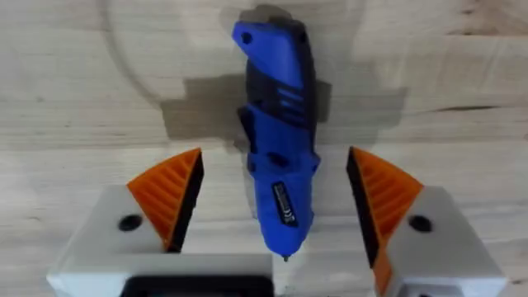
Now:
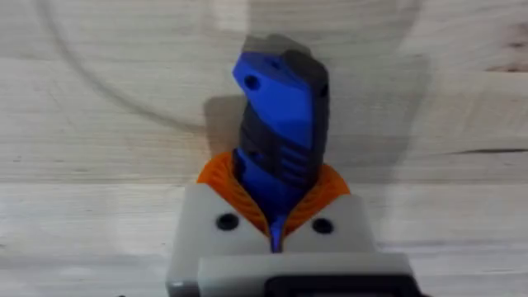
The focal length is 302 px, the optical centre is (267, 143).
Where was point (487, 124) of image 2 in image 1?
[455, 82]
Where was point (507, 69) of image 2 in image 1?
[464, 33]
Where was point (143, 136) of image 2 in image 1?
[174, 100]
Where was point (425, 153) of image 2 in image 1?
[407, 111]
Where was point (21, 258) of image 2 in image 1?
[55, 232]
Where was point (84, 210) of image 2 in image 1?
[117, 177]
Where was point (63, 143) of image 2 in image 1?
[107, 108]
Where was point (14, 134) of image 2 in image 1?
[69, 100]
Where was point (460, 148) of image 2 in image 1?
[436, 106]
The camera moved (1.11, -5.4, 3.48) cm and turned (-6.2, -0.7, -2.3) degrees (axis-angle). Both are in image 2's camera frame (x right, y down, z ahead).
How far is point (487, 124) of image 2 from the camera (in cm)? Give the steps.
Match in image 1: (455, 82)
Lens distortion: small
Without the rotation = (455, 82) rotated by (6.2, 0.7, 2.3) degrees = (468, 55)
Parallax in y = 55 - 124 = -69 px
Pixels from centre = 55 - 143 = -88 px
Depth = (focal length * move down - pixels from centre * move ahead) / parallax = (302 * (-5.4) - (-88) * 3.48) / (-69) = (-1630.8 - (-306.24)) / (-69) = -1324.56 / (-69) = 19.2 cm
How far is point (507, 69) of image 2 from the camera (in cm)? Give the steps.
Match in image 1: (464, 33)
Lens distortion: small
Without the rotation = (464, 33) rotated by (6.2, 0.7, 2.3) degrees = (484, 2)
Parallax in y = 2 - 69 = -67 px
Pixels from centre = 2 - 143 = -141 px
Depth = (focal length * move down - pixels from centre * move ahead) / parallax = (302 * (-5.4) - (-141) * 3.48) / (-67) = (-1630.8 - (-490.68)) / (-67) = -1140.12 / (-67) = 17.0 cm
